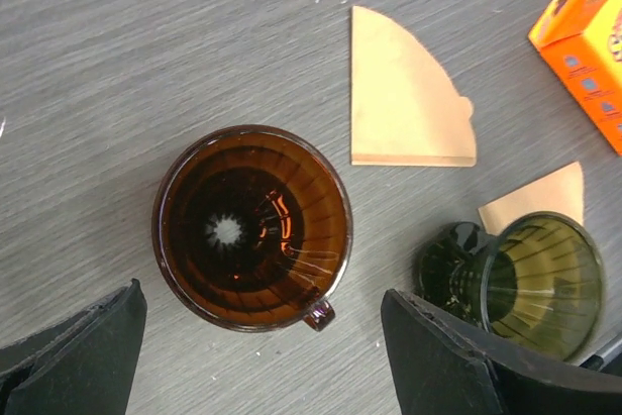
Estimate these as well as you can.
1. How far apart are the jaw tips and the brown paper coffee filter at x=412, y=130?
0.248 metres away.
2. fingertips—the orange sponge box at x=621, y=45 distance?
It's 0.393 metres.
